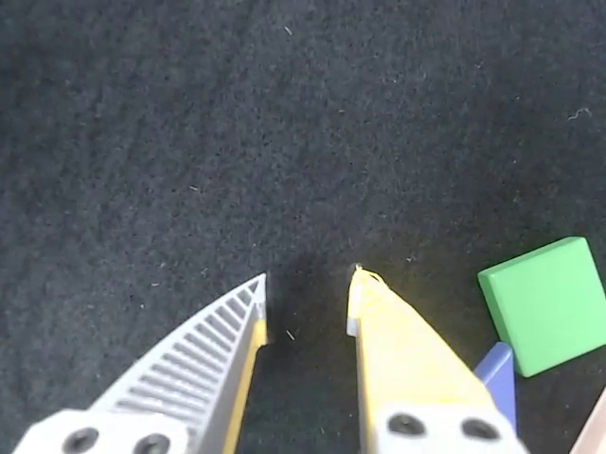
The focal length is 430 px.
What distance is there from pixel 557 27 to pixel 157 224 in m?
0.145

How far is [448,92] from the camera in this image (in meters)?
0.140

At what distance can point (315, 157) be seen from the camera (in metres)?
0.136

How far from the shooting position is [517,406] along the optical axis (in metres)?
0.141

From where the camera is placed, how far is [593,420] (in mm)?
140

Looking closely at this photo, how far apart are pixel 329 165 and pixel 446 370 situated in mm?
71

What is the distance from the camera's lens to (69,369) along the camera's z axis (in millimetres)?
130

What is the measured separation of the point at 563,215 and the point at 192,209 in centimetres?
12.0

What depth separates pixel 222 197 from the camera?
5.29 inches

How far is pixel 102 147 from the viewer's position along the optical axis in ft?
0.434

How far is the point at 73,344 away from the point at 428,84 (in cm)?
13.7

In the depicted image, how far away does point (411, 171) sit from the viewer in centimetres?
13.8

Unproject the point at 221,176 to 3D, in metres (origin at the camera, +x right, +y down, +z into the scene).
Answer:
(-0.022, -0.014, 0.134)

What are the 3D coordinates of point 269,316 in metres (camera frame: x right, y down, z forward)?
(-0.007, 0.030, 0.135)

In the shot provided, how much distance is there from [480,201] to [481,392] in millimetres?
74

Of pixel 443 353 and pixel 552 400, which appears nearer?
pixel 443 353

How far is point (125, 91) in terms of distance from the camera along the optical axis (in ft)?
0.436

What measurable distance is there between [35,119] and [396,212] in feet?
0.377

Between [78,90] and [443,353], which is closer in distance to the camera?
[443,353]

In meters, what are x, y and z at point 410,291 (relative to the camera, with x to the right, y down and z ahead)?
(0.038, 0.022, 0.138)
